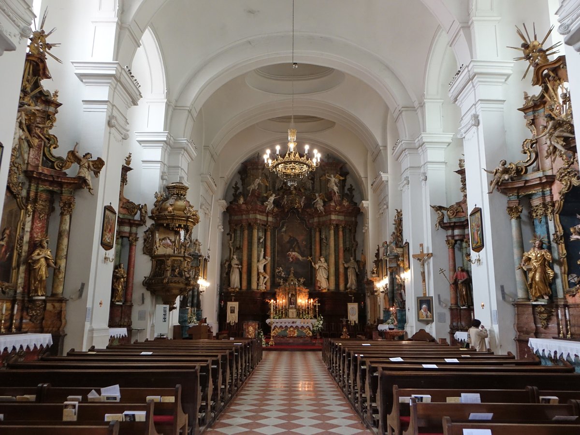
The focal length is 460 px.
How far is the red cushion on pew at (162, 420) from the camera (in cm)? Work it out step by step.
Endpoints: (153, 419), (173, 419)
Actual size ~ 15.4 cm
Size in pixels = 173 - 153 = 20 px
Distance from the camera = focal length * actual size / size in pixels = 460 * 15.4 / 20 = 354.2 cm
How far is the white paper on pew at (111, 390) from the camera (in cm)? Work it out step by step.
Endpoints: (100, 390), (120, 390)
Actual size ~ 14.8 cm
Size in pixels = 120 - 100 = 20 px
Distance from the camera = focal length * actual size / size in pixels = 460 * 14.8 / 20 = 340.4 cm
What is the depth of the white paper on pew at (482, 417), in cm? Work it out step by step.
Endpoints: (468, 416), (492, 416)
Actual size ~ 15.9 cm
Size in pixels = 492 - 468 = 24 px
Distance from the camera = focal length * actual size / size in pixels = 460 * 15.9 / 24 = 304.8 cm
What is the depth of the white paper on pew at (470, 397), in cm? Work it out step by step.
Endpoints: (460, 398), (480, 398)
Actual size ~ 15.3 cm
Size in pixels = 480 - 460 = 20 px
Distance from the camera = focal length * actual size / size in pixels = 460 * 15.3 / 20 = 351.9 cm
